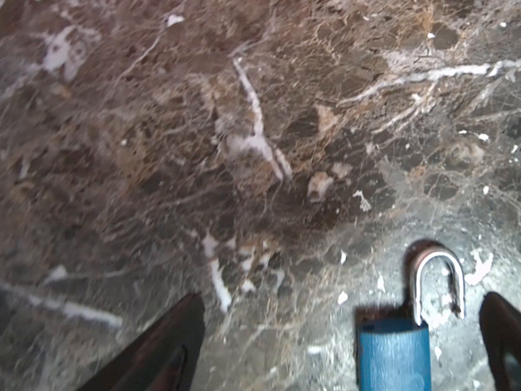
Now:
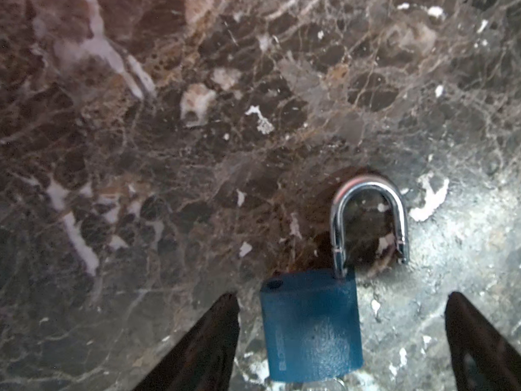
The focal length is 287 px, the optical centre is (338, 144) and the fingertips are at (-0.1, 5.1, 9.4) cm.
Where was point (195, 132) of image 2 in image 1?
[316, 206]
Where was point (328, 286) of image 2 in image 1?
[409, 331]
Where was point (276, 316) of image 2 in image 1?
[371, 353]
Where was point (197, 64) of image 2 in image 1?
[322, 159]
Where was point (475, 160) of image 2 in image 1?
[511, 241]
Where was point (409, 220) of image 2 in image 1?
[465, 283]
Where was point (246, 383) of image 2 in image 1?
out of view
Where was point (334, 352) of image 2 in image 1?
[413, 386]
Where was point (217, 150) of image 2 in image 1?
[329, 220]
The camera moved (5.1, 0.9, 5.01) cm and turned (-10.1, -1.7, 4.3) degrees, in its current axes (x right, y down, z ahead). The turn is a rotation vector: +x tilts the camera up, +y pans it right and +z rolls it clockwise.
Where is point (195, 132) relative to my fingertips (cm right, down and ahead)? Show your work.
In image 1: (316, 206)
Lens distortion: small
Corrected for the turn = (316, 206) rotated by (10.1, 1.7, -4.3) degrees = (328, 156)
Parallax in x = 328 - 195 = 133 px
Pixels from centre = 328 - 338 = -10 px
Depth = (focal length * move right - pixels from centre * move ahead) / parallax = (287 * 5.1 - (-10) * 5.01) / 133 = (1463.7 - (-50.1)) / 133 = 1513.8 / 133 = 11.4 cm
Right of the camera = (x - centre x) * depth / focal length = (195 - 338) * 11.4 / 287 = -5.7 cm
Down from the camera = (y - centre y) * depth / focal length = (132 - 144) * 11.4 / 287 = -0.5 cm
Offset = (right, down, depth) - fingertips = (-5.7, -0.5, 11.4) - (-0.1, 5.1, 9.4) = (-5.6, -5.6, 2.0) cm
Between the fingers? no
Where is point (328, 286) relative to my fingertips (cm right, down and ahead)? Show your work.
In image 1: (409, 331)
Lens distortion: small
Corrected for the turn = (409, 331) rotated by (10.1, 1.7, -4.3) degrees = (422, 261)
Parallax in x = 422 - 328 = 94 px
Pixels from centre = 422 - 338 = 84 px
Depth = (focal length * move right - pixels from centre * move ahead) / parallax = (287 * 5.1 - 84 * 5.01) / 94 = (1463.7 - 420.84) / 94 = 1042.86 / 94 = 11.1 cm
Right of the camera ~ -0.4 cm
Down from the camera ~ 5.2 cm
Offset = (right, down, depth) - fingertips = (-0.4, 5.2, 11.1) - (-0.1, 5.1, 9.4) = (-0.3, 0.1, 1.7) cm
Between the fingers? maybe
